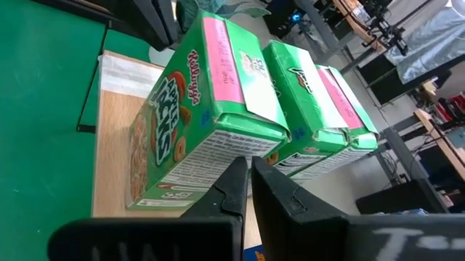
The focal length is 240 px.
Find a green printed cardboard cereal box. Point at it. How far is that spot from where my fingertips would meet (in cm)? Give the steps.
Where the fingertips would meet: at (254, 170), depth ~ 10.9 cm
Green printed cardboard cereal box: at (211, 119), depth ~ 9.4 cm
Forward = object depth - fingertip depth = 9.4 - 10.9 = -1.5 cm
Right of the fingertips ~ -1.9 cm
Down from the fingertips ~ -2.2 cm
Distance = sqrt(forward**2 + right**2 + down**2) = sqrt((-1.5)**2 + (-1.9)**2 + (-2.2)**2) = 3.3 cm
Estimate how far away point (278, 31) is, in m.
3.47
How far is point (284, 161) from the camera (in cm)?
13.8
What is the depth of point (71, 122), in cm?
31.8
